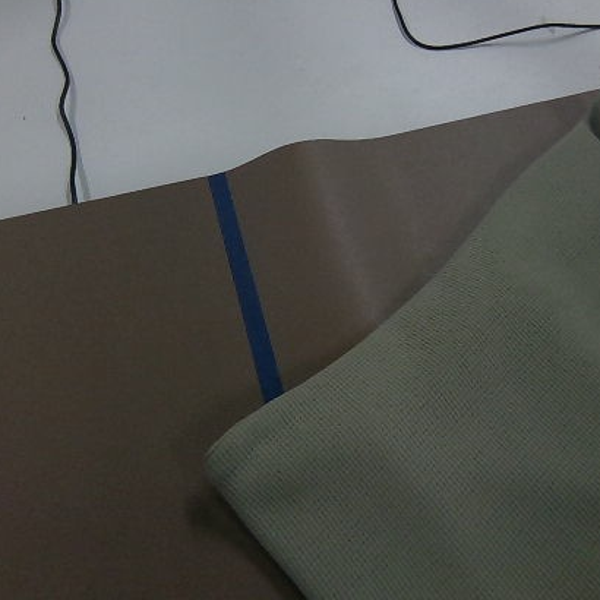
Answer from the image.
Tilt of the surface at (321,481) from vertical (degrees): 89
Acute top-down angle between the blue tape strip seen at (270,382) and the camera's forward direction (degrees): 12
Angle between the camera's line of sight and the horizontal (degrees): 62
